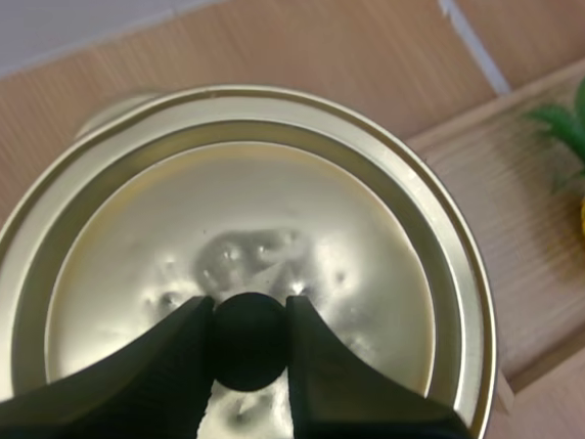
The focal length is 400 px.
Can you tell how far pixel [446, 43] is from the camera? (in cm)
About 28.4 centimeters.
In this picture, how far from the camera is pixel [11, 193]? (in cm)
About 22.6 centimeters.
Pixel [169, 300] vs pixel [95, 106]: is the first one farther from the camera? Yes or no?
No.
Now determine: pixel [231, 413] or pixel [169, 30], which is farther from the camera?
Pixel [169, 30].
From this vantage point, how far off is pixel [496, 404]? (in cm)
About 22.2 centimeters.
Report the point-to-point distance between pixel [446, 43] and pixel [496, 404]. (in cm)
About 24.0 centimeters.
